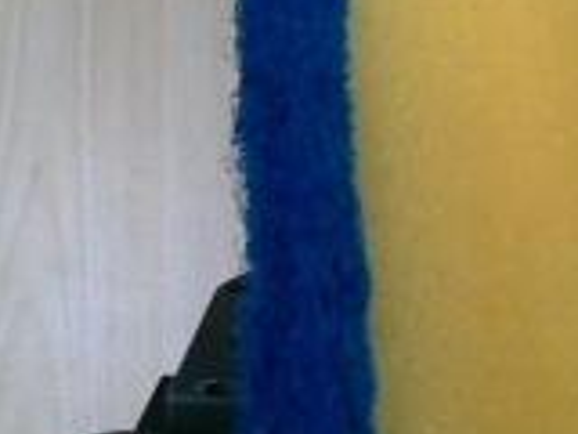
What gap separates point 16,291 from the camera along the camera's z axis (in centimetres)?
22.3

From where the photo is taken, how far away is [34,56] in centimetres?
25.8

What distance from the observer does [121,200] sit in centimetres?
23.1

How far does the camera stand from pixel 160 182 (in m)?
0.232

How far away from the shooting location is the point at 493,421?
0.058 metres

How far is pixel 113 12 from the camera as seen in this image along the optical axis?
26.1cm

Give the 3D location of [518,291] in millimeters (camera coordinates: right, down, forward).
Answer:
(18, 6, 61)

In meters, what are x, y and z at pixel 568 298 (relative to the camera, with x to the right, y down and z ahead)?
(0.022, 0.006, 0.061)

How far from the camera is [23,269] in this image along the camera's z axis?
0.739 ft

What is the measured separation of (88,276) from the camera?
222mm

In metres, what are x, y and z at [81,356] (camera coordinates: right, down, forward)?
(-0.055, 0.038, 0.212)

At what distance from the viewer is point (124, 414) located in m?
0.204
